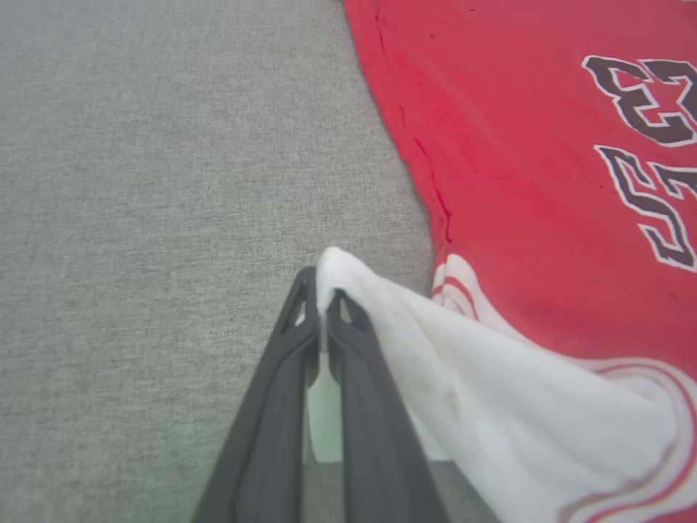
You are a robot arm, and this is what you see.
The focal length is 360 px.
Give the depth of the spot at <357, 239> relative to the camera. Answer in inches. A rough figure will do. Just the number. 6
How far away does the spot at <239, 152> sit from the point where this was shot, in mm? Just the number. 165
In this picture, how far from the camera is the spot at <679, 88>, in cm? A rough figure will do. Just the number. 22
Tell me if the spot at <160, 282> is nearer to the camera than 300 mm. yep
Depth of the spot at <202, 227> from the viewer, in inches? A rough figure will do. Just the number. 6
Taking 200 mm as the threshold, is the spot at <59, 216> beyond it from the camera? nope
